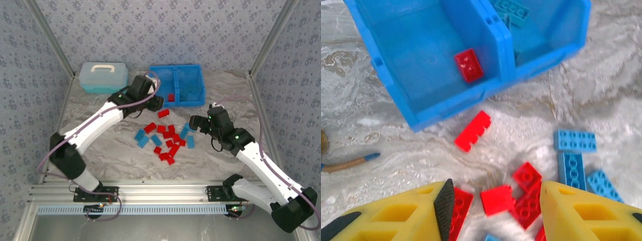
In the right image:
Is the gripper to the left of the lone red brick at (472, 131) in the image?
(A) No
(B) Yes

A

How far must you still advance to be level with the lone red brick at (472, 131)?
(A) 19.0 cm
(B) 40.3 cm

A

